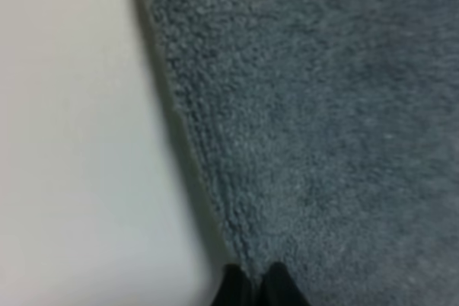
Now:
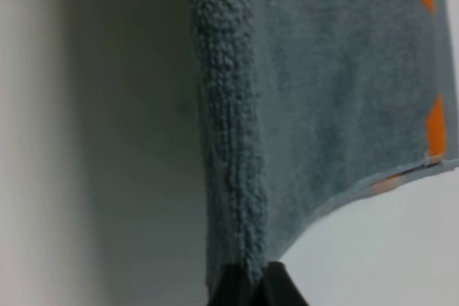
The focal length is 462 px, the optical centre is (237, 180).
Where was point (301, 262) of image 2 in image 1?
out of view
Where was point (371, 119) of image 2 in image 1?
out of view
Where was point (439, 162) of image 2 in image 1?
out of view
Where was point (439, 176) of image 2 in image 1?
out of view
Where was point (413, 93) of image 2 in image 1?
out of view
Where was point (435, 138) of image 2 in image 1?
out of view
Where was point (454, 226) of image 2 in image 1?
out of view
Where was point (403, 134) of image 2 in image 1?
out of view
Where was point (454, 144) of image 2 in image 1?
out of view
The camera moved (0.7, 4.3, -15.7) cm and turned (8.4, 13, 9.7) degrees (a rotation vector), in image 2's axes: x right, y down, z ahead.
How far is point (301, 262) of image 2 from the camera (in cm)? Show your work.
In image 1: out of view, so can't triangulate
Depth by eye ≈ 32.5 cm
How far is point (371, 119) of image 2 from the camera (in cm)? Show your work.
In image 1: out of view, so can't triangulate
Depth by eye ≈ 32.6 cm
